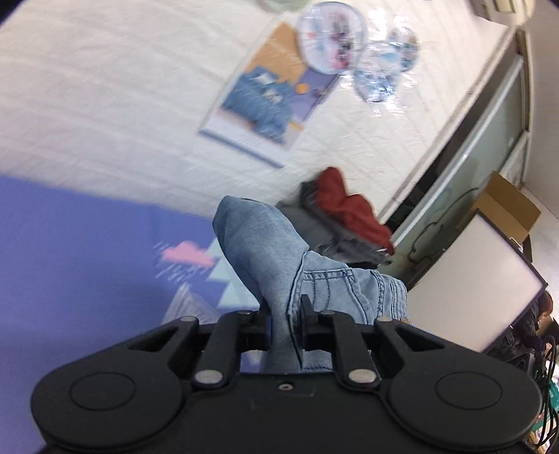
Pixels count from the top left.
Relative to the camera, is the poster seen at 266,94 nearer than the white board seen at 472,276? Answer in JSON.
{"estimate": true}
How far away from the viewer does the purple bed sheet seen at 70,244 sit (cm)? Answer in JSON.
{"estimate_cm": 25.1}
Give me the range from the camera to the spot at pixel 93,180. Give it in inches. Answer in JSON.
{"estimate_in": 14.5}
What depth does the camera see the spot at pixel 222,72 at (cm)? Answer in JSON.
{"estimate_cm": 36.7}
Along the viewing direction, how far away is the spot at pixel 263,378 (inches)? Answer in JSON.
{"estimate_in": 2.5}
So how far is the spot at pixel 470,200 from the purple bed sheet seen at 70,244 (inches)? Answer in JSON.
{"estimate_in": 65.7}
